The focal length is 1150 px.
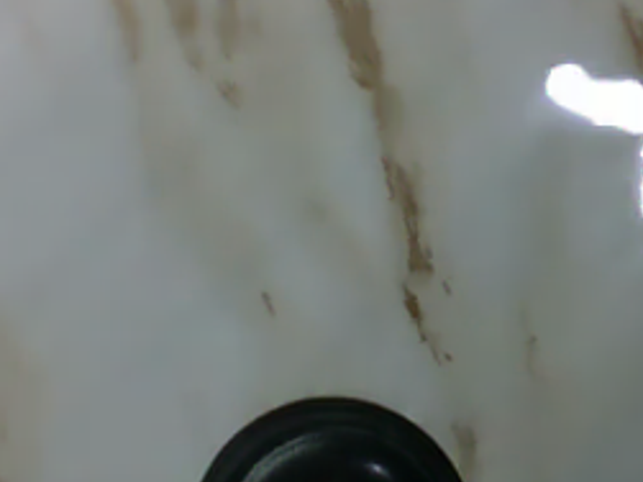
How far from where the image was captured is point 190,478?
36.7cm

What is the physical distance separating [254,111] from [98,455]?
4.75 inches

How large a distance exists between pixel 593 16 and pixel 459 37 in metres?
0.046

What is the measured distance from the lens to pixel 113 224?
37.4 cm

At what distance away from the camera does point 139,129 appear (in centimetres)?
37.8

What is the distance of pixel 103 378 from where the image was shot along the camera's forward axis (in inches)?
14.53

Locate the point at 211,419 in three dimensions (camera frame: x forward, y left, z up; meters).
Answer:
(0.369, 0.035, -0.056)

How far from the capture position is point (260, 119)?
0.380 meters

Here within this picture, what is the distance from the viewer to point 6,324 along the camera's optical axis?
370 mm

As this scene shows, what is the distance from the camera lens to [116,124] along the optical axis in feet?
1.240

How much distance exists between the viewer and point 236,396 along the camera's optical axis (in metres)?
0.370

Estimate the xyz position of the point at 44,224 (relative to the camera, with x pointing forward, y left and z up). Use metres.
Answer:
(0.374, 0.089, 0.005)

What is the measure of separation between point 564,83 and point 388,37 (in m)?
0.061

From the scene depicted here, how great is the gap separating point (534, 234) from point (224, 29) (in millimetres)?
123
